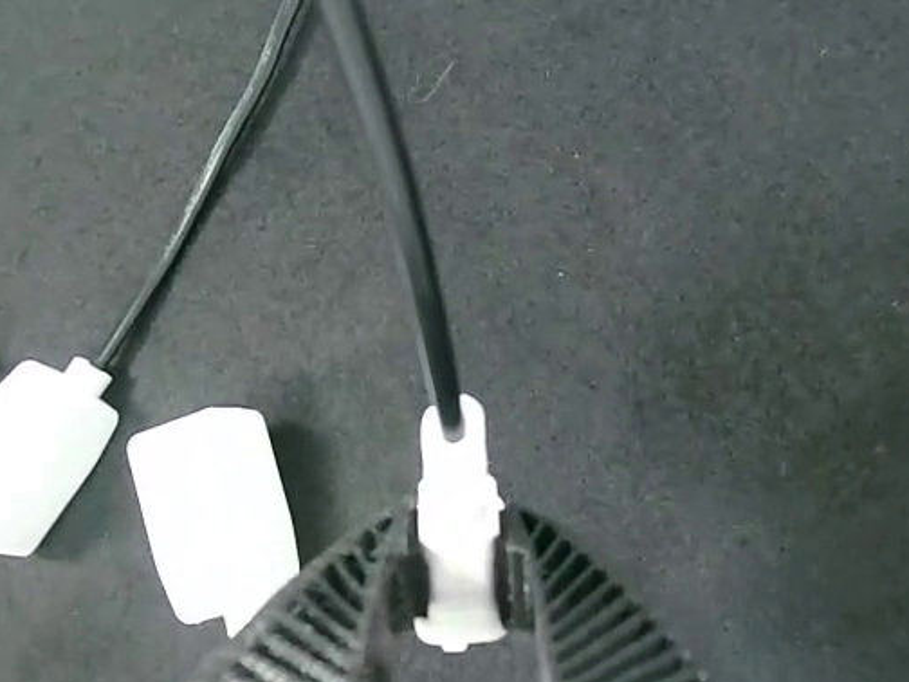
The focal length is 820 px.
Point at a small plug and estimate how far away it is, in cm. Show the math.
Location: (455, 515)
Edge pixels: (417, 523), (500, 523)
Size in the image = 500 − 417 = 83 px
Physical size ≈ 1.3 cm
Depth = focal length × physical size / size in the image = 820 × 1.3 / 83 = 12.8 cm
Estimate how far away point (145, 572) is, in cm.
22.3
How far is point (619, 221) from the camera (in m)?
0.198
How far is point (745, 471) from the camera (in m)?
0.178
